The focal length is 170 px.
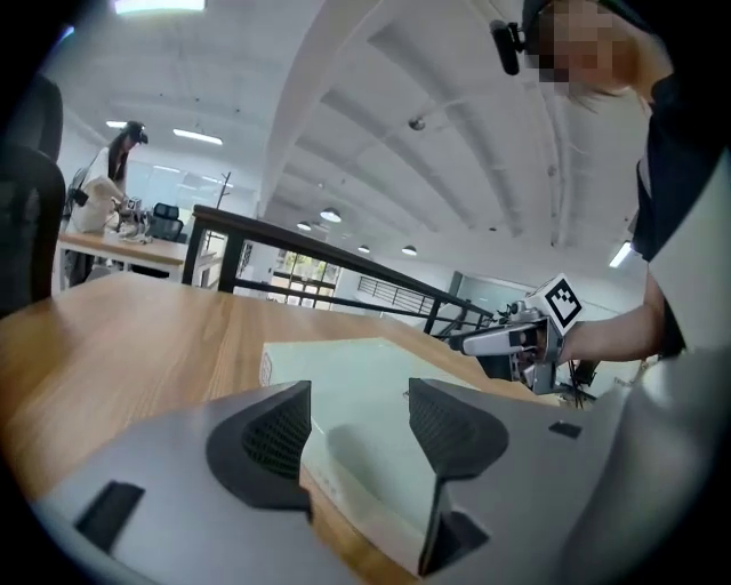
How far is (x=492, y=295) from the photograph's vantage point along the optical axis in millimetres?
5742

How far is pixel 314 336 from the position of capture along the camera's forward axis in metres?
0.45

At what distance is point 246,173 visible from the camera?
379.7 cm

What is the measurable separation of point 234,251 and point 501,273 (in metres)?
6.46

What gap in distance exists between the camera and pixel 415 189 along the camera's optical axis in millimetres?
4256

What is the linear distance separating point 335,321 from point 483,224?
615.0 centimetres

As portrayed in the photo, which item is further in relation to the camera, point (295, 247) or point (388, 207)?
point (388, 207)

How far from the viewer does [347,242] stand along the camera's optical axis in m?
7.88

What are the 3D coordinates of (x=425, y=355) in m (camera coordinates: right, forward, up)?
(0.204, 0.538, -0.205)

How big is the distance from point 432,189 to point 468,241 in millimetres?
2669

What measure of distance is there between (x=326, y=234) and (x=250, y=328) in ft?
25.41

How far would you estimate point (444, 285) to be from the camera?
245.70 inches

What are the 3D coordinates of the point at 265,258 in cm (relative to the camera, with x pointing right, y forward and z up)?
(-447.2, 716.3, 161.8)

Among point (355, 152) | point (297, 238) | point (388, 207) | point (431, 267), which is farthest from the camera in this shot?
point (431, 267)

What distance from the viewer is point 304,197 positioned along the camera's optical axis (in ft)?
19.58

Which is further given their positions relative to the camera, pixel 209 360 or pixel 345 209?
pixel 345 209

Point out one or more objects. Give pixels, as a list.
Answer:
- box (378, 383)

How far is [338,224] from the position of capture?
7328mm
